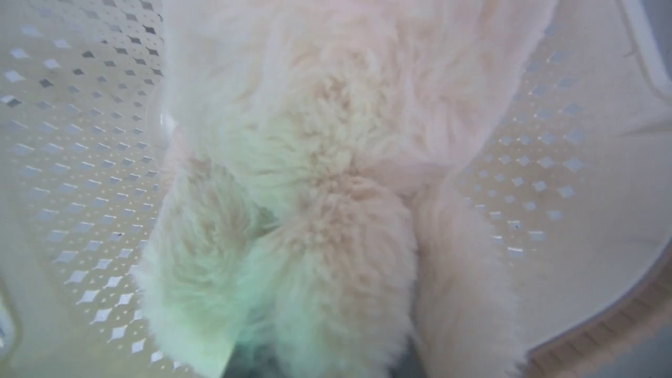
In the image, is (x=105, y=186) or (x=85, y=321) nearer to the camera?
(x=85, y=321)

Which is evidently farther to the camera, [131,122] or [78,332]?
[131,122]

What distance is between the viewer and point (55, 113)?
0.498ft

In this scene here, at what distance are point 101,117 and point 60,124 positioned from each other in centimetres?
2.8

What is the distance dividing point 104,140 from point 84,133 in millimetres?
14

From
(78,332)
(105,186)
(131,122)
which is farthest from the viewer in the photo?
(131,122)

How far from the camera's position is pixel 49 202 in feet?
0.461

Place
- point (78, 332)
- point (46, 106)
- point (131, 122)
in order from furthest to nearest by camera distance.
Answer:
1. point (131, 122)
2. point (46, 106)
3. point (78, 332)

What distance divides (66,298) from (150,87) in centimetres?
16.2

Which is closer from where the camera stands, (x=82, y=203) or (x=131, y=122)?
(x=82, y=203)

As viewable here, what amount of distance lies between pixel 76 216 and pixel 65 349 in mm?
76

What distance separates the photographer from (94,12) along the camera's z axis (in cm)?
14.0

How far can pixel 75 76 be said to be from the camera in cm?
15.8

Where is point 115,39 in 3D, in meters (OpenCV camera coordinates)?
(-0.144, -0.095, 0.161)

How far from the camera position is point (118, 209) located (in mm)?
178

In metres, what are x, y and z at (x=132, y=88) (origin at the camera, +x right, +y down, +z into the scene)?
(-0.158, -0.074, 0.196)

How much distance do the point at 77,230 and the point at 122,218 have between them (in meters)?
0.030

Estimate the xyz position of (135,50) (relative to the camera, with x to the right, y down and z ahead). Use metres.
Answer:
(-0.141, -0.095, 0.177)

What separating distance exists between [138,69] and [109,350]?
0.189 m

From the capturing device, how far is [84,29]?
145 millimetres

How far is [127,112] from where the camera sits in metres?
0.199

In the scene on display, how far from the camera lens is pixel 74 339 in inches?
4.84

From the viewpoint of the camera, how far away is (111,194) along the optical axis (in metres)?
0.176
